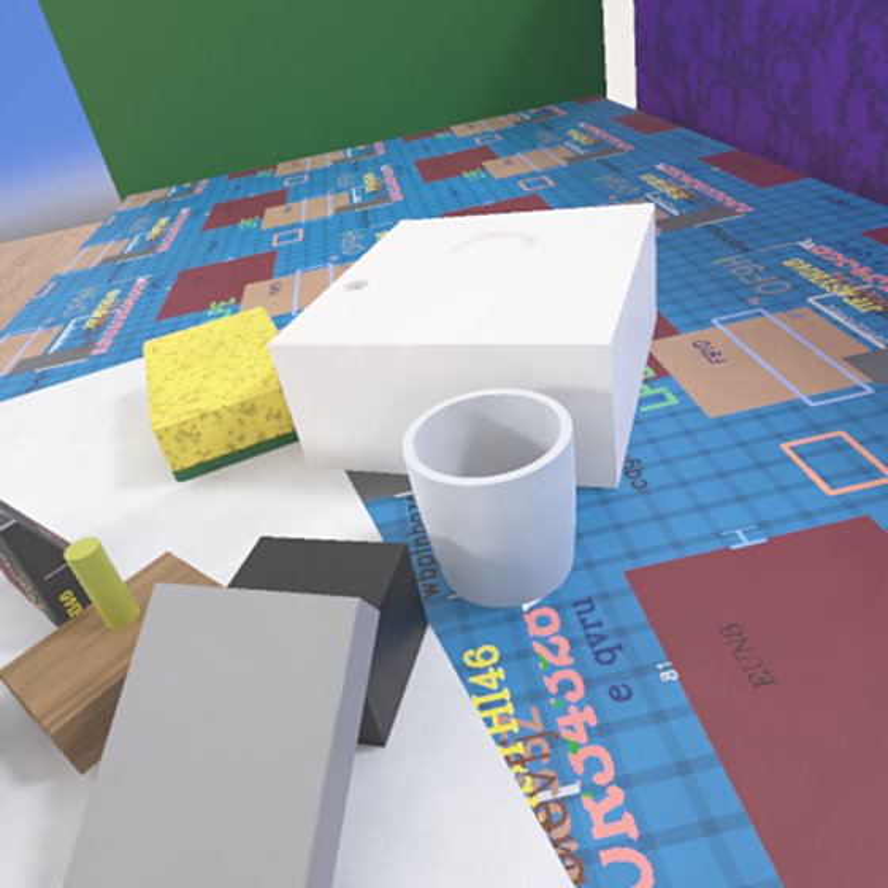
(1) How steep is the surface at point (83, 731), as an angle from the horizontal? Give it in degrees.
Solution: 90
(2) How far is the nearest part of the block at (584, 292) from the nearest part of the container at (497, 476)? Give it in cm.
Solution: 1.8
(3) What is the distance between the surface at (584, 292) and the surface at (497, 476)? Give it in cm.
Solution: 11.3
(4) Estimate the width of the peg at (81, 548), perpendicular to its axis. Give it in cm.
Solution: 1.1
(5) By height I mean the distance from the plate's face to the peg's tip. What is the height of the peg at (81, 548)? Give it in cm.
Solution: 3.2
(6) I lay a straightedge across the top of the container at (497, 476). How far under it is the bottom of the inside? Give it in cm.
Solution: 4.9
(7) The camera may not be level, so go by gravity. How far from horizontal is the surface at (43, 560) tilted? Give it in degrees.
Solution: 90
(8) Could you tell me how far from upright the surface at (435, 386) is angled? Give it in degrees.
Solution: 0
